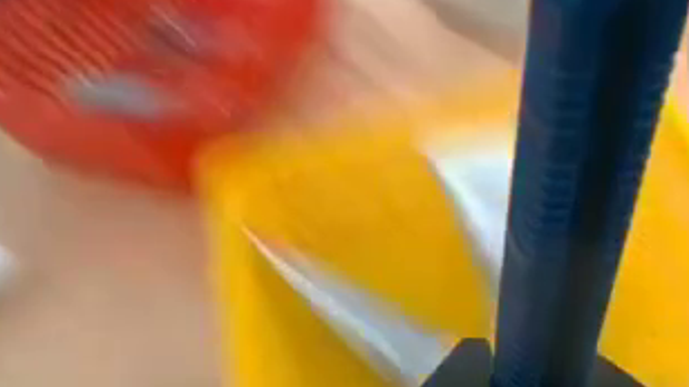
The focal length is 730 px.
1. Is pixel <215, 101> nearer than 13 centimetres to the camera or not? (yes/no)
No
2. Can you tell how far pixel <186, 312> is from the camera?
~27.8 centimetres
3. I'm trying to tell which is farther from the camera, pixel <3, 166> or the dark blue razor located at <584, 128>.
Pixel <3, 166>
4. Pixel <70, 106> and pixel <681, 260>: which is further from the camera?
Pixel <70, 106>
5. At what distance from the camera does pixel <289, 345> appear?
~21.7 centimetres
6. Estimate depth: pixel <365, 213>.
~26.7 centimetres
